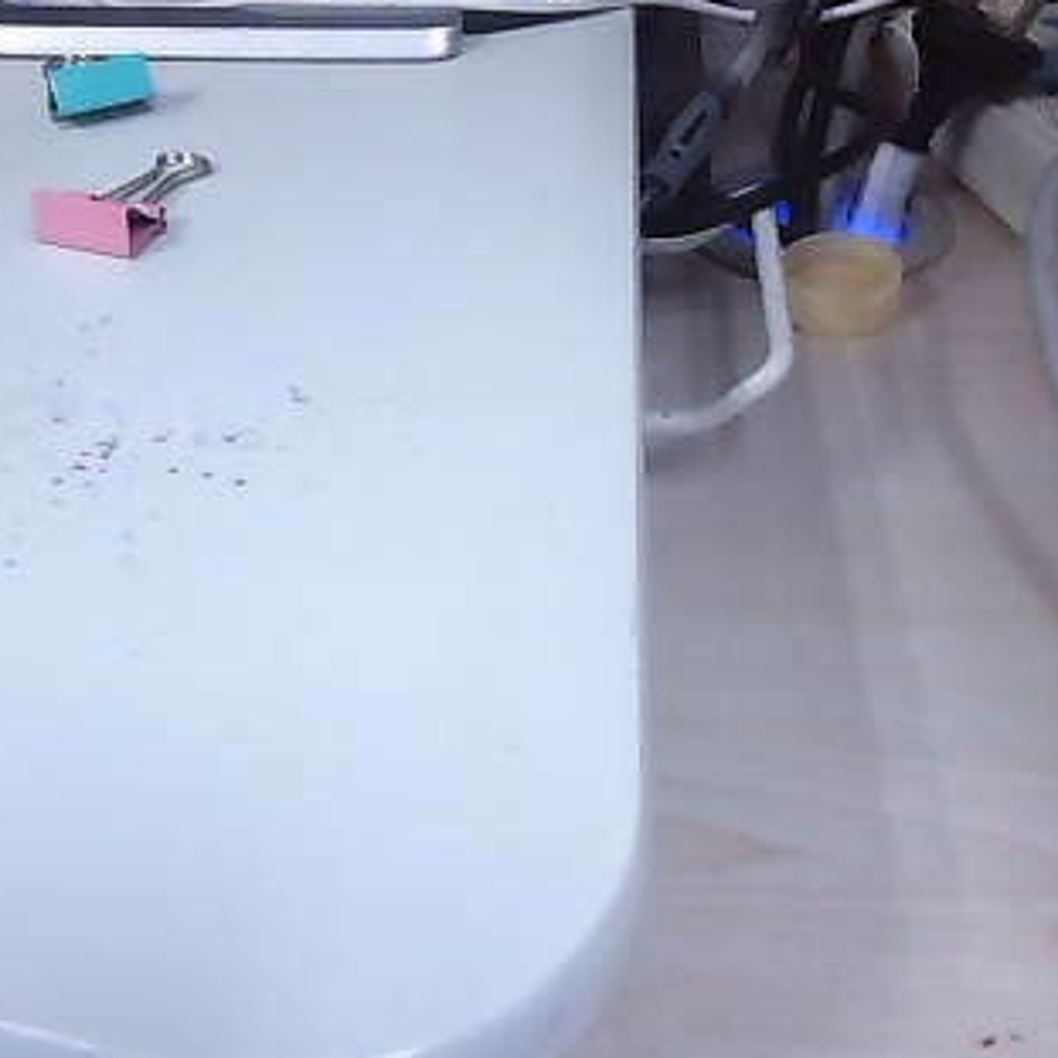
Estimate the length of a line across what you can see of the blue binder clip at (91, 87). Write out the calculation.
True size ≈ 2.6 cm
Endpoints: (49, 90), (151, 83)
Apparent size = sqrt((151 - 49)^2 + (90 - 83)^2) = 102 px
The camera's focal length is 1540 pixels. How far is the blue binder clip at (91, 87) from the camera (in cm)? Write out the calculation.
Depth = focal length * true size / apparent size = 1540 * 2.6 / 102 = 39.3 cm
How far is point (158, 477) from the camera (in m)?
0.28
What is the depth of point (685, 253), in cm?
44.5
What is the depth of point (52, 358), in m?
0.31
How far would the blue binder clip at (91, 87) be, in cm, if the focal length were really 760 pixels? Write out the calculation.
Depth = focal length * true size / apparent size = 760 * 2.6 / 102 = 19.4 cm
